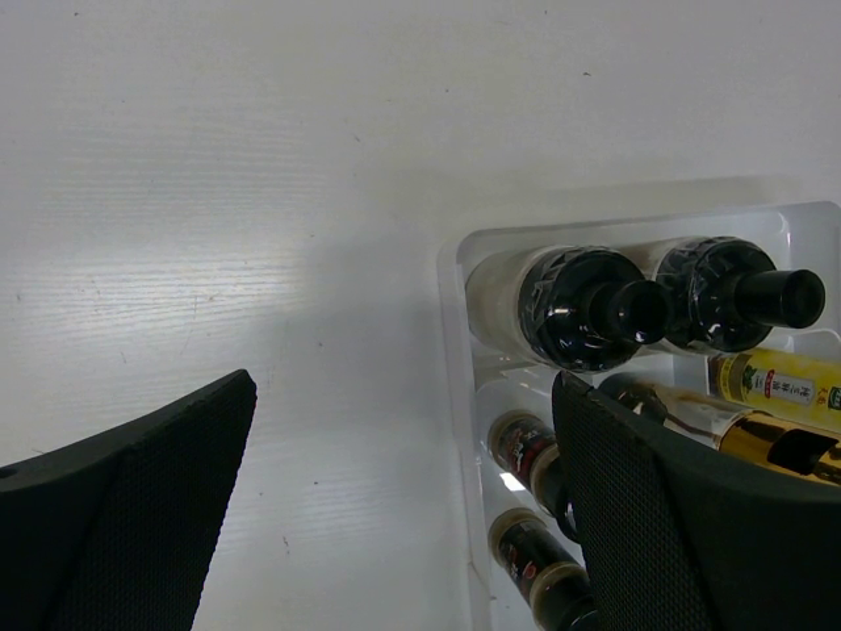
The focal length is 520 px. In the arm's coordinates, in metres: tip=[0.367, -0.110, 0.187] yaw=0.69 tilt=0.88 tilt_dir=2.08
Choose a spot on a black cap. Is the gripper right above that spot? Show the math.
Black cap: at (772, 299)
Going straight down, the gripper lands at: (352, 341)
Error right in the image ≈ 0.162 m
Error up in the image ≈ 0.025 m
Image right, in the arm's axes = (cos(yaw), sin(yaw)) = (cos(0.69), sin(0.69)) = (0.771, 0.637)
Image up, in the arm's axes = (-sin(yaw), cos(yaw)) = (-0.637, 0.771)
Move = error right * image right + error up * image up = 0.162 * (0.771, 0.637) + 0.025 * (-0.637, 0.771) = (0.109, 0.122) m
Goal = tip + move = (0.367, -0.110) + (0.109, 0.122) = (0.476, 0.012) m
Length of the move = sqrt(0.109^2 + 0.122^2) = 0.164 m
Lined up (within 0.02 m)? 0.164 >= 0.02, so no
